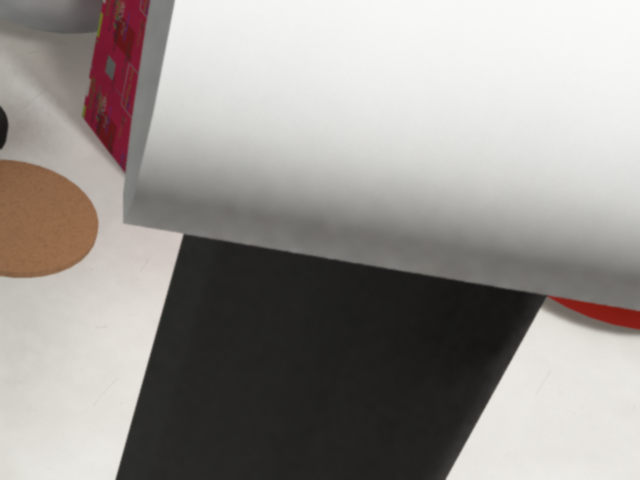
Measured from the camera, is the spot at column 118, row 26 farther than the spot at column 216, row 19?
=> Yes.
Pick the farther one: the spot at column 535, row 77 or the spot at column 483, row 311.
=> The spot at column 483, row 311.
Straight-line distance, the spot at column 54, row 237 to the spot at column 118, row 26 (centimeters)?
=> Roughly 12.5 cm.
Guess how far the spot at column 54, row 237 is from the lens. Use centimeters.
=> Roughly 110.0 cm.
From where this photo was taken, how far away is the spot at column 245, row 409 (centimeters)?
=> Roughly 46.7 cm.
